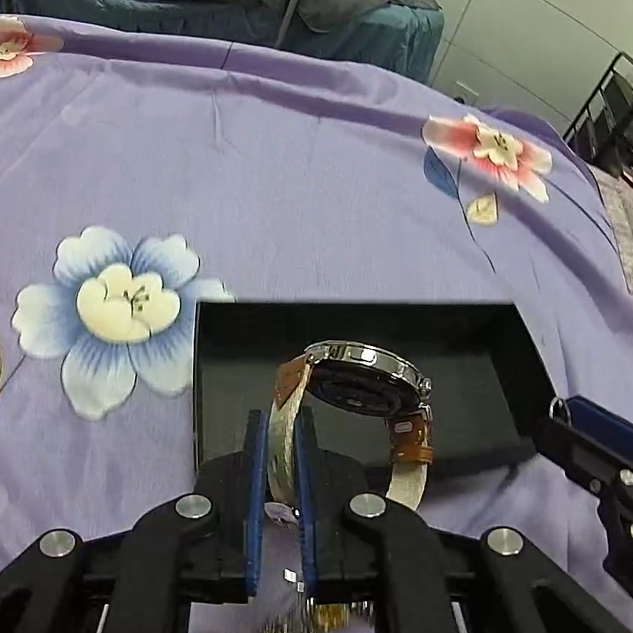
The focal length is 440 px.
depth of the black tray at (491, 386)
0.264 meters
